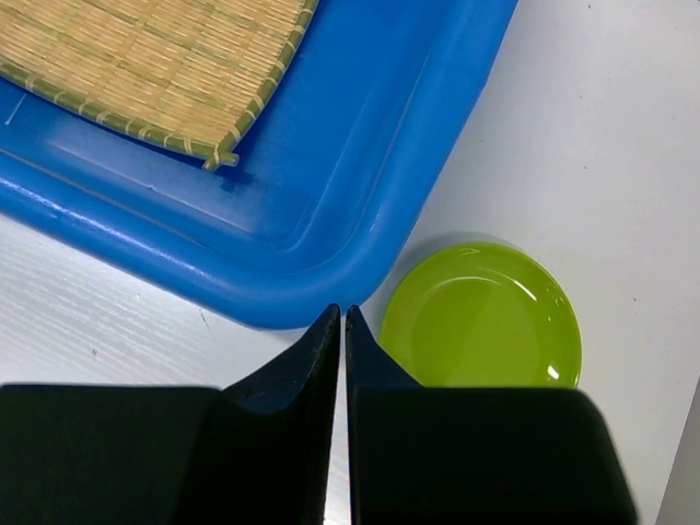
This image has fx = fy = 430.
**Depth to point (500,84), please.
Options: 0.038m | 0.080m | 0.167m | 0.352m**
0.352m

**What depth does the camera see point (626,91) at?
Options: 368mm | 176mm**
368mm

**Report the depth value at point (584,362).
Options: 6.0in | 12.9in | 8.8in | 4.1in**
12.9in

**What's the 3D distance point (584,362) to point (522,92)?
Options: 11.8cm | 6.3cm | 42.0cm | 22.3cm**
22.3cm

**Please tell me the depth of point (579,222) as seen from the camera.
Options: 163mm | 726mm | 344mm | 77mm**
344mm

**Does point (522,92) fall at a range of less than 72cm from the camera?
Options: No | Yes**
Yes

